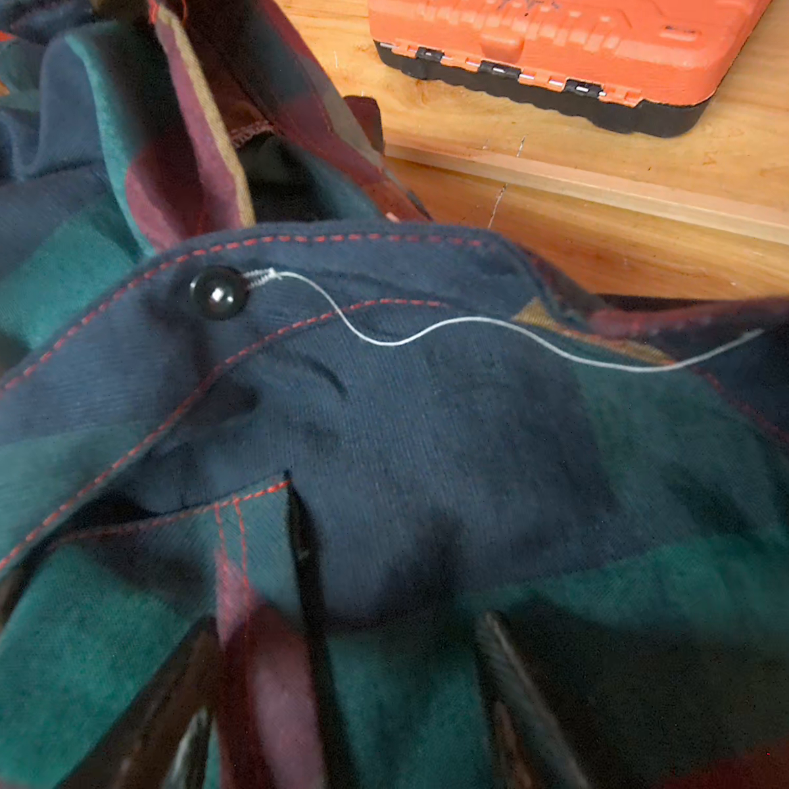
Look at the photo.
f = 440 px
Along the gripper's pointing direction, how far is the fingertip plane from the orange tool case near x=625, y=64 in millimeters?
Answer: ~274mm
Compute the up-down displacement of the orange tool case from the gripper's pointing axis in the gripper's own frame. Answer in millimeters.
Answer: 133mm up
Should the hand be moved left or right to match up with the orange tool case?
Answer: right
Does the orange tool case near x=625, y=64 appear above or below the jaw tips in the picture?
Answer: above
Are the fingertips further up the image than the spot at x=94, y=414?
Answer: no
